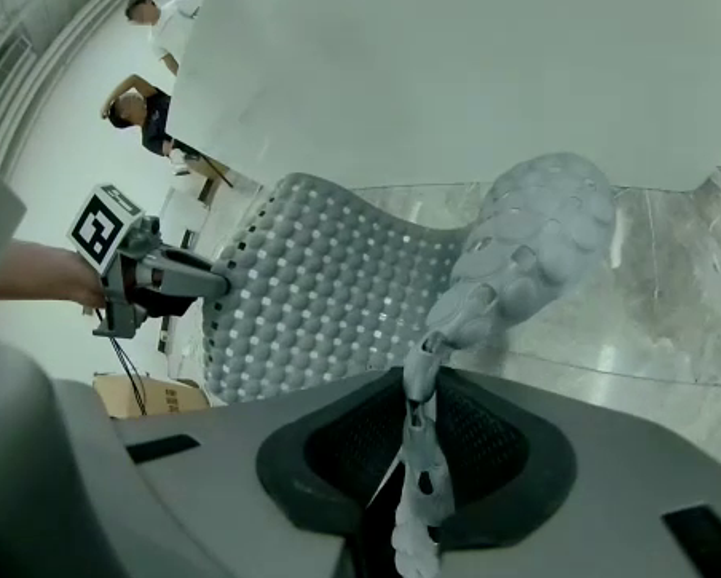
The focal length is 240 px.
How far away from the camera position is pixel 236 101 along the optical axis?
429mm

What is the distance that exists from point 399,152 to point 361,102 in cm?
14.5

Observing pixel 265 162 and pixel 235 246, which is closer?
pixel 235 246

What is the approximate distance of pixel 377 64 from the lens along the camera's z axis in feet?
0.817

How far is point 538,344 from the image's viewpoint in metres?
0.339

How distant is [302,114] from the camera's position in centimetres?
42.3

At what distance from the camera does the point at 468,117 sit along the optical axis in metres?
0.286

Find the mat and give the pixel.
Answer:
(329, 280)

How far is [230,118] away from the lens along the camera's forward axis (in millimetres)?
516

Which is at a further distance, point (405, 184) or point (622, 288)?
point (405, 184)

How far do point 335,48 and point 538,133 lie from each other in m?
0.325

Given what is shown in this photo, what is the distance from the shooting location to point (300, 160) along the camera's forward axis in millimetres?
653

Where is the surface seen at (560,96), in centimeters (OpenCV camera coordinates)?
(23.8, -23.8, 17.4)

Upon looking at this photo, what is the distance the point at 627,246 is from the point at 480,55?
0.386m

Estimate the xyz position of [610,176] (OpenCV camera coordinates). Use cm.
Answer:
(42.4, -18.7, 24.6)

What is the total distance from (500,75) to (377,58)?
16.6 cm

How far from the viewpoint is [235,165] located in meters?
0.865

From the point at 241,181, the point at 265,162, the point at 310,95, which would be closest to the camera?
the point at 310,95
